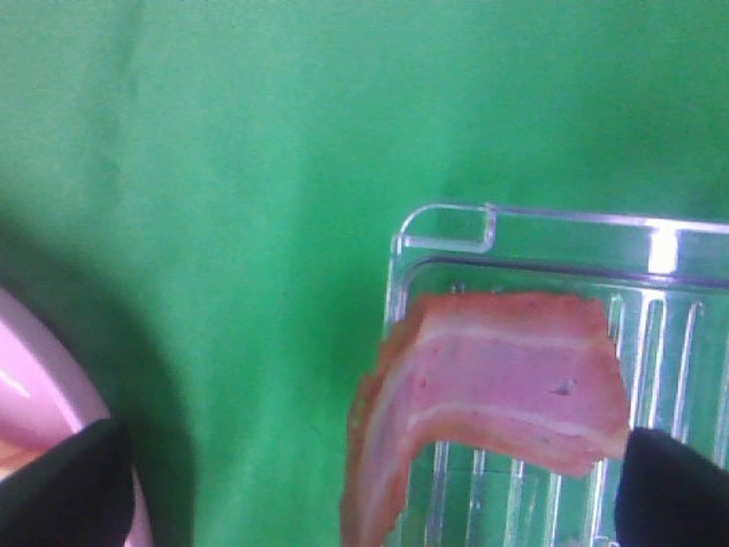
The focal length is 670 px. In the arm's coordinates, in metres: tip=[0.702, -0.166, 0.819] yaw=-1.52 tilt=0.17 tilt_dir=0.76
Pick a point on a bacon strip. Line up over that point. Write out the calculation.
Bacon strip: at (489, 390)
Spot straight below the gripper: (389, 427)
Offset right in the picture ≈ 0.026 m
Offset up in the picture ≈ -0.010 m (as if seen from straight overhead; perspective puts the point's pixel above the landing spot)
Picture right, in the arm's axes = (cos(yaw), sin(yaw)) = (cos(-1.52), sin(-1.52)) = (0.051, -0.999)
Picture up, in the arm's axes = (-sin(yaw), cos(yaw)) = (0.999, 0.051)
Move = offset right · picture right + offset up · picture up = 0.026 · (0.051, -0.999) + (-0.010) · (0.999, 0.051) = (-0.009, -0.026) m
New position = tip + move = (0.702, -0.166) + (-0.009, -0.026) = (0.693, -0.192) m
Length of the move = √((-0.009)² + (-0.026)²) = 0.028 m
Lined up already (within 0.02 m)? 0.028 ≥ 0.02, so no
